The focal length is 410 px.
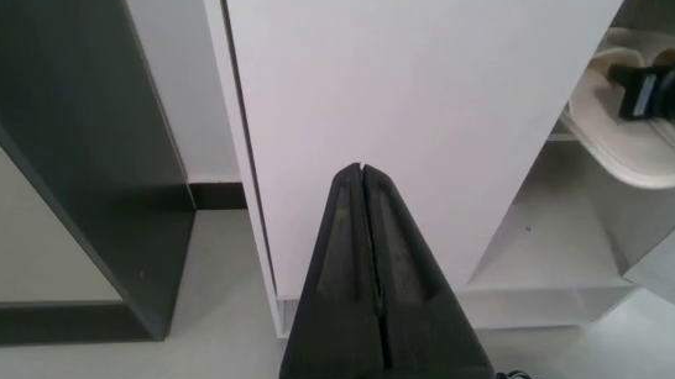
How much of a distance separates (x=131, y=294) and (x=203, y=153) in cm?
23.3

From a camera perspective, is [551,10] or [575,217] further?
[575,217]

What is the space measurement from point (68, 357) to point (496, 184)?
0.539 m

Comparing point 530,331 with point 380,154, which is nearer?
point 380,154

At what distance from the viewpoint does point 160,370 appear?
488mm

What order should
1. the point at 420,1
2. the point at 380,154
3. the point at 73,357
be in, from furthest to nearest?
the point at 73,357, the point at 380,154, the point at 420,1

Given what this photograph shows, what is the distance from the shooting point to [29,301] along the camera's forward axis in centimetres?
41.5

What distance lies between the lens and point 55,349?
0.495 metres

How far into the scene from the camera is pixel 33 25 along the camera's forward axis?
285 mm

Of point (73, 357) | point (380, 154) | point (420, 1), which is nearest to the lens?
point (420, 1)

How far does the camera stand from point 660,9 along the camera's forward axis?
438 mm

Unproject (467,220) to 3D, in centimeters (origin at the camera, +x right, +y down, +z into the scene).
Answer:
(11.4, 2.7, 35.6)

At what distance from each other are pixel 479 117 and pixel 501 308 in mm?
363

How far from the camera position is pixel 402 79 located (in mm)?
244

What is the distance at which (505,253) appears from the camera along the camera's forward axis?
1.599ft

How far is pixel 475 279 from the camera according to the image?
0.466 meters

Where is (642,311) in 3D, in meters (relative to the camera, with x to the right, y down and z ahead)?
(0.432, 0.174, 0.572)

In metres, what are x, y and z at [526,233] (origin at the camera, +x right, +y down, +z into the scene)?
(0.235, 0.056, 0.506)

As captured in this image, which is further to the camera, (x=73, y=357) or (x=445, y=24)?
(x=73, y=357)

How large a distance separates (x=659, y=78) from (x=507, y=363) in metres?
0.367

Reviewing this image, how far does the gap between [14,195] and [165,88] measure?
0.248 metres

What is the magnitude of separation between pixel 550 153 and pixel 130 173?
1.848 ft

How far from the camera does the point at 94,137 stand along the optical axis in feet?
1.186
